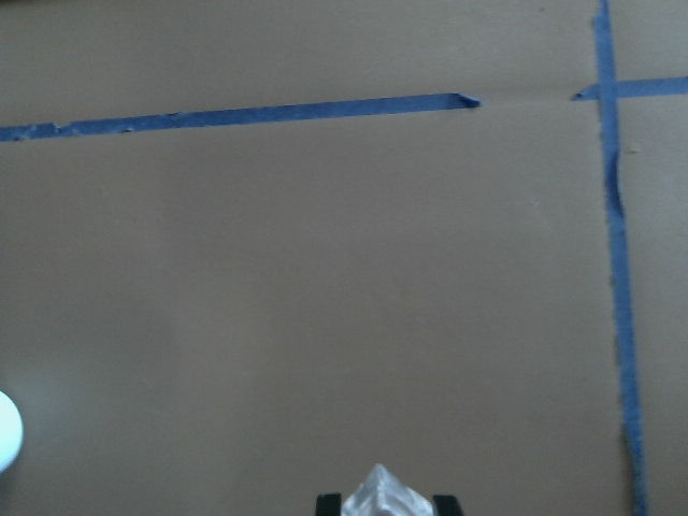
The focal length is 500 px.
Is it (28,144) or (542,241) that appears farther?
(28,144)

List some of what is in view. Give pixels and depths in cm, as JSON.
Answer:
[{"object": "ice cube", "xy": [382, 497], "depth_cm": 15.5}]

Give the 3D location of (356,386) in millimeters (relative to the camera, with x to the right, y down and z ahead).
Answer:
(7, 78, 297)

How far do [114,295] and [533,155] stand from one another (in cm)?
27.2

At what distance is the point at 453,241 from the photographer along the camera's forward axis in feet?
0.968

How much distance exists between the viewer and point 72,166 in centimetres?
32.4

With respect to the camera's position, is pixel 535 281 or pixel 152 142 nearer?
pixel 535 281

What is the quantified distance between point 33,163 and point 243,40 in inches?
6.32

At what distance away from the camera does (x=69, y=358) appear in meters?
0.318

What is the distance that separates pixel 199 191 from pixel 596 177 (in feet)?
0.783

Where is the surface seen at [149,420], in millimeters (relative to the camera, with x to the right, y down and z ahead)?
(-122, 103, 310)

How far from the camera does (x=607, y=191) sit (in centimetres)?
28.7

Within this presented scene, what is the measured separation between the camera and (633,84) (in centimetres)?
28.8

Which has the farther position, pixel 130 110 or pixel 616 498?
pixel 130 110

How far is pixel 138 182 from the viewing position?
1.045ft

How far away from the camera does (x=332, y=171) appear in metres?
0.305

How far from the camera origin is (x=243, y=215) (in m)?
0.310

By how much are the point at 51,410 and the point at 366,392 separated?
0.203 metres
